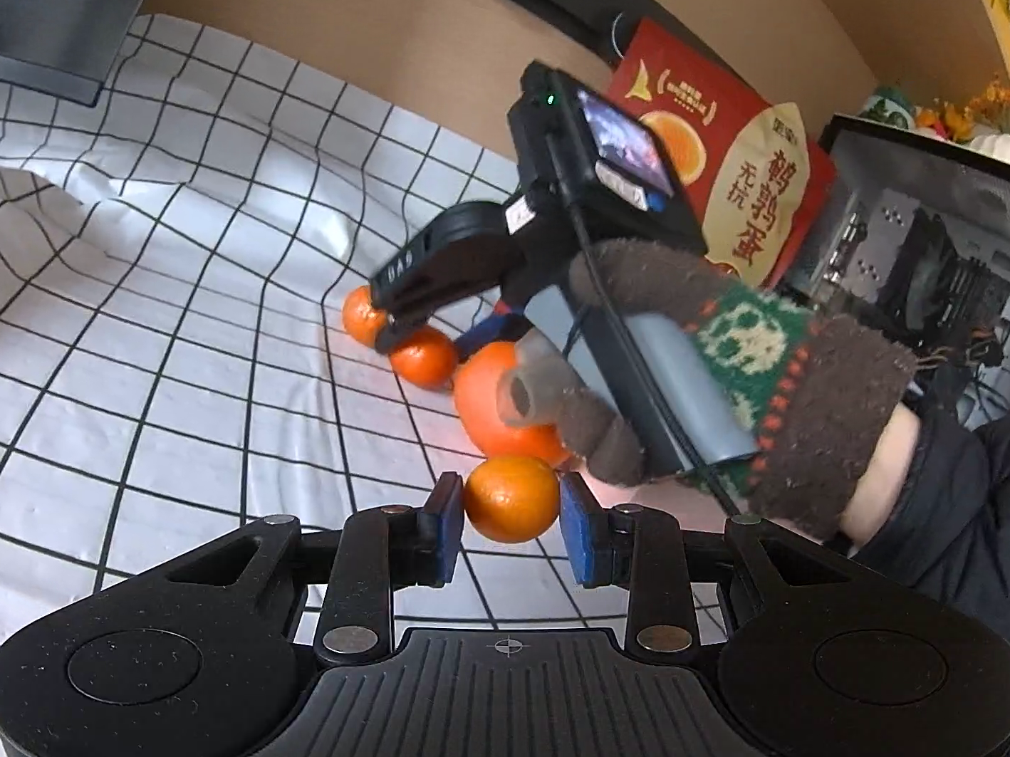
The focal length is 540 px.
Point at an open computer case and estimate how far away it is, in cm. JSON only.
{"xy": [933, 257], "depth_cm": 42.4}
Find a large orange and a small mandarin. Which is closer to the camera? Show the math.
Large orange: pixel (476, 397), depth ≈ 28.7 cm
Small mandarin: pixel (511, 497), depth ≈ 13.0 cm
Compare the depths: 13.0 < 28.7
Answer: small mandarin
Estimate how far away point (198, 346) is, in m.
0.254
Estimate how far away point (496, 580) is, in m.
0.216
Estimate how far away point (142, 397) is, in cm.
19.4
